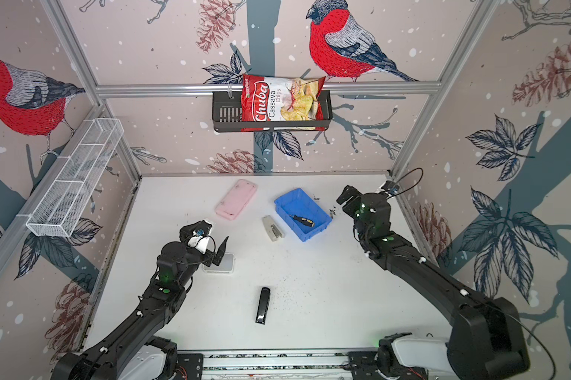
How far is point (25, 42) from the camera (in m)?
0.688
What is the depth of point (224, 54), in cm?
89.2
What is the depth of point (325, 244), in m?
1.017
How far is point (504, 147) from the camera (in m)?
0.714
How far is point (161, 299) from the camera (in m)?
0.606
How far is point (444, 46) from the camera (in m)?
0.855
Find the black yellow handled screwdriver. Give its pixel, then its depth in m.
(308, 222), 1.036 m
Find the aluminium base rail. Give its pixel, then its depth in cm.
(330, 368), 75.7 cm
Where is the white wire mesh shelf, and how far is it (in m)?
(62, 206), 0.725 m
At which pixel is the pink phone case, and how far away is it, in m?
(230, 206), 1.099 m
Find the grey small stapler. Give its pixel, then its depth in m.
(274, 232), 1.002 m
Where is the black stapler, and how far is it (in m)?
(261, 316), 0.808 m
